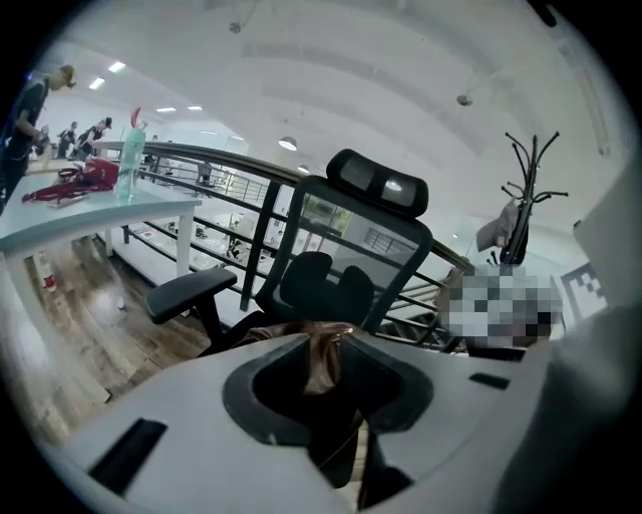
Question: The chair located at [346, 270] nearer to the lens than the spot at [415, 153]?
Answer: yes

Question: Report the depth value at the spot at [363, 149]. A rough figure will do.
Answer: 365 cm

Question: Distance of the spot at [376, 210] from the lens? A rough figure will do.
Answer: 49 cm

Question: Which is further off, the spot at [408, 183] or the spot at [452, 213]?
Answer: the spot at [452, 213]

Question: Estimate the distance from the camera to the spot at [421, 187]. A rough figure will do.
Answer: 42 cm

Question: Distance between the spot at [421, 187] and the chair located at [346, 270] please
A rough figure will do.
Answer: 38 cm

Question: Straight-line distance, the spot at [415, 153] to the spot at [363, 149]? A rough figure will do.
Answer: 142 cm

